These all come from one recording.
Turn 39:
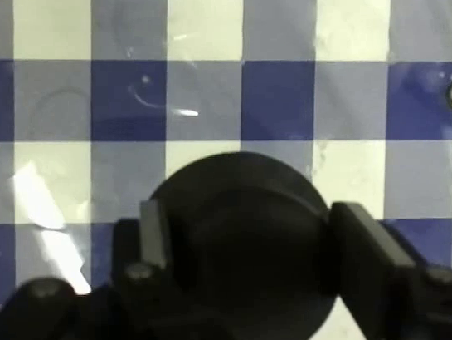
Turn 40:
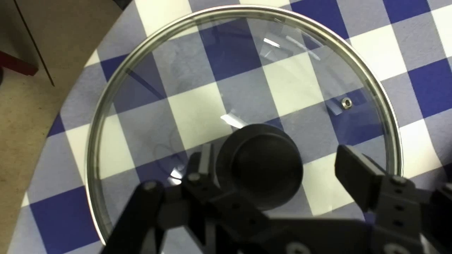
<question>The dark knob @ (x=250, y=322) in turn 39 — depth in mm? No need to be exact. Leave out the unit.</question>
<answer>154</answer>
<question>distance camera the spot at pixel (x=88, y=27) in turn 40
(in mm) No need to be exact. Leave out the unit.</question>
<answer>909</answer>
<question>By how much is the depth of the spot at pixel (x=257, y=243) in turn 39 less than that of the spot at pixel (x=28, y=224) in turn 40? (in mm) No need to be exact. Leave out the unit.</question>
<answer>43</answer>
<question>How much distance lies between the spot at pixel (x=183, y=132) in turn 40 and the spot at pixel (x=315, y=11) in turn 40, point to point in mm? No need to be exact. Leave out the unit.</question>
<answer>149</answer>
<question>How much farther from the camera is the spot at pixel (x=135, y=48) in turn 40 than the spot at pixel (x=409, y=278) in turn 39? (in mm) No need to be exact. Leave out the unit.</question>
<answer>65</answer>
